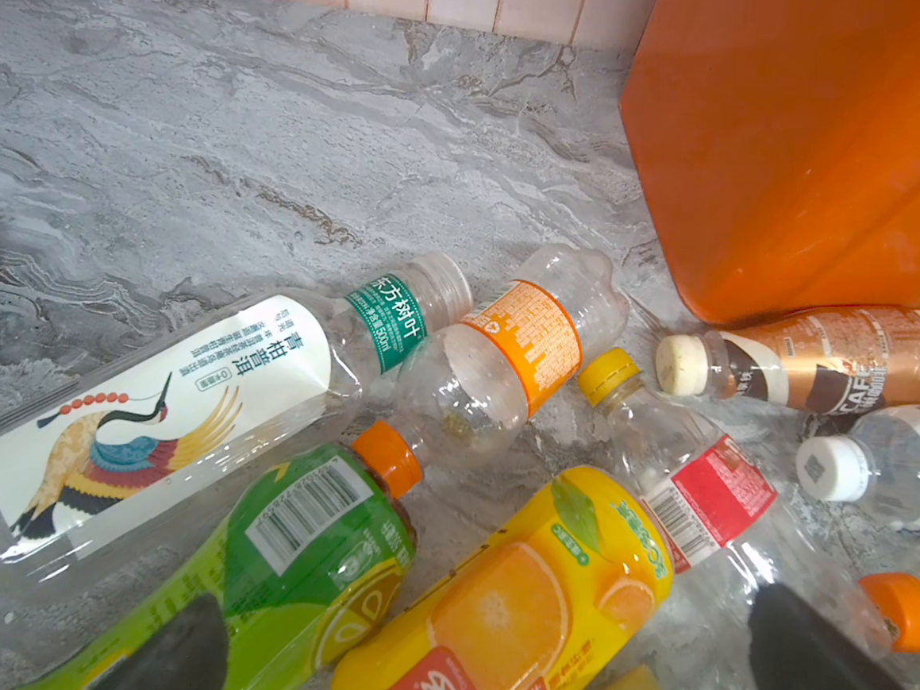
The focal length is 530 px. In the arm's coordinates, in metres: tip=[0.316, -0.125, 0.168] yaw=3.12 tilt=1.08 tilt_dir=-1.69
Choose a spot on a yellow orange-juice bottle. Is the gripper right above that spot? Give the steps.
Yellow orange-juice bottle: at (508, 615)
Going straight down, the gripper lands at: (427, 666)
Gap right in the picture ≈ 0.027 m
Gap up in the picture ≈ 0.014 m
Picture right, in the arm's axes = (cos(yaw), sin(yaw)) = (cos(3.12), sin(3.12)) = (-1.000, 0.022)
Picture up, in the arm's axes = (-sin(yaw), cos(yaw)) = (-0.022, -1.000)
Move = gap right · picture right + gap up · picture up = 0.027 · (-1.000, 0.022) + 0.014 · (-0.022, -1.000) = (-0.027, -0.013) m
Target = tip + move = (0.316, -0.125) + (-0.027, -0.013) = (0.289, -0.138) m
Distance to move = √((-0.027)² + (-0.013)²) = 0.030 m
Lined up (within 0.02 m)? 0.030 ≥ 0.02, so no
